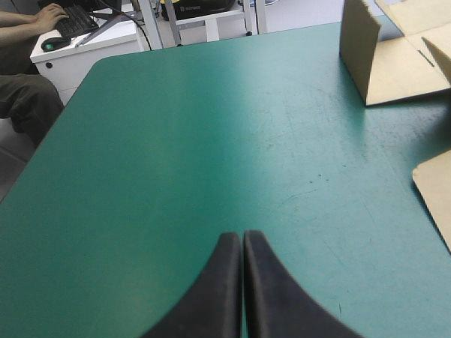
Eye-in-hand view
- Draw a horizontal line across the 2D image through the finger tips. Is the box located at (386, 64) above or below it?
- above
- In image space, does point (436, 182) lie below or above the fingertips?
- above
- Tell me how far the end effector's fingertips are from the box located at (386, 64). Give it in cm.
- 43.7 cm
